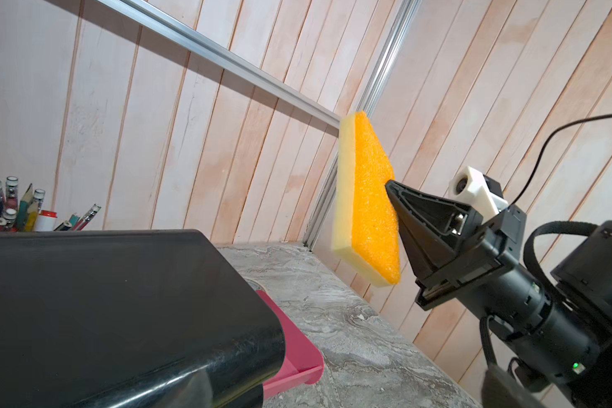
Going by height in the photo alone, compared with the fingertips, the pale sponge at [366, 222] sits higher.
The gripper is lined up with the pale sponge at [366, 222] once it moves 14 mm right and 5 mm up.
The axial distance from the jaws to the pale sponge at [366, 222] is 98 mm.
